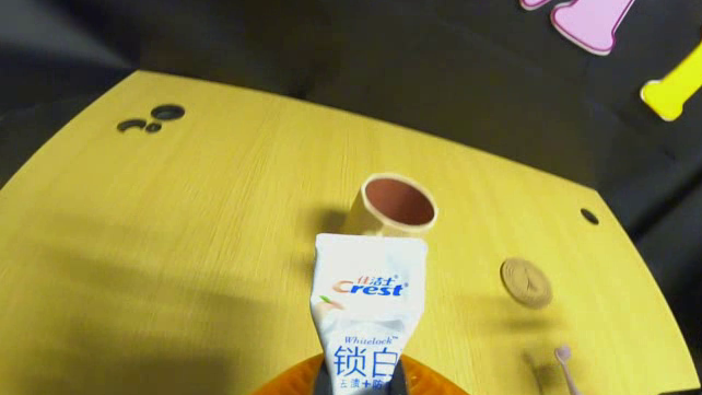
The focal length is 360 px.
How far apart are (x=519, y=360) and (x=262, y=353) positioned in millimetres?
267

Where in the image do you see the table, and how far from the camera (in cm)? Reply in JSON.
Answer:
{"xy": [105, 266], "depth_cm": 25.9}

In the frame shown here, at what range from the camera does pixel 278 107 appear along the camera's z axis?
0.57 metres

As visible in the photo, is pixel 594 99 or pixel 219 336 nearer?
pixel 219 336

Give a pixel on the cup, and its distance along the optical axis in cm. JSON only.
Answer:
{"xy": [398, 206], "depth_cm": 34.3}

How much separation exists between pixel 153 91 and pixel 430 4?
46.1cm

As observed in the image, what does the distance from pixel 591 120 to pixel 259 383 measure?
2.334ft

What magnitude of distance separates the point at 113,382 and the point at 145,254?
0.14m

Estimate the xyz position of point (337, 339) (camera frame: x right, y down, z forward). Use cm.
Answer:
(-0.6, 6.2, 12.4)

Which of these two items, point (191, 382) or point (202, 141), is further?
point (202, 141)

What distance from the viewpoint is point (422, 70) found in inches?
20.00

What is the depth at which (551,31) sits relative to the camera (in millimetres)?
414

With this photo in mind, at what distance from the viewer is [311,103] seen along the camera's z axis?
603 millimetres

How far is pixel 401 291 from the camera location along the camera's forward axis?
0.13 m

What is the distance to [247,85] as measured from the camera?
21.87 inches

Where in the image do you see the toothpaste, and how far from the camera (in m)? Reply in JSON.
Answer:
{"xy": [369, 318], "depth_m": 0.128}

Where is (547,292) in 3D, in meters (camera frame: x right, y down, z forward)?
(0.265, 0.145, 0.405)

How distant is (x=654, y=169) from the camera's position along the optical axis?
0.63 m

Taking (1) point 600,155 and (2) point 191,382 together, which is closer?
(2) point 191,382

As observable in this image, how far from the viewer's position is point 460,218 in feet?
1.57
